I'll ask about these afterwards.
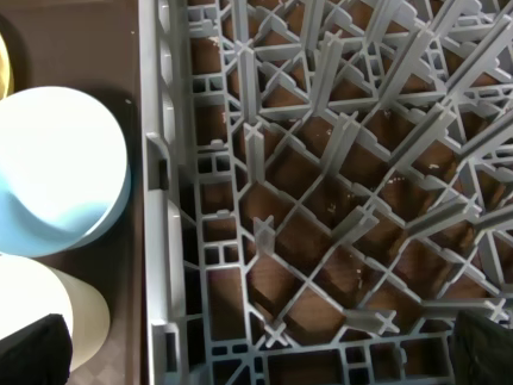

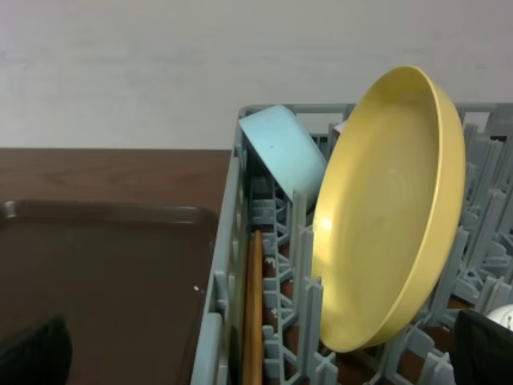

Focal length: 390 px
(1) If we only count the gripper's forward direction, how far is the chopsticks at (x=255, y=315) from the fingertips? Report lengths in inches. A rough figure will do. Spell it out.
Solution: six inches
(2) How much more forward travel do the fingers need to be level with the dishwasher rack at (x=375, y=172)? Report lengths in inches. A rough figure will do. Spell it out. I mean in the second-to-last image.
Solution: eight inches
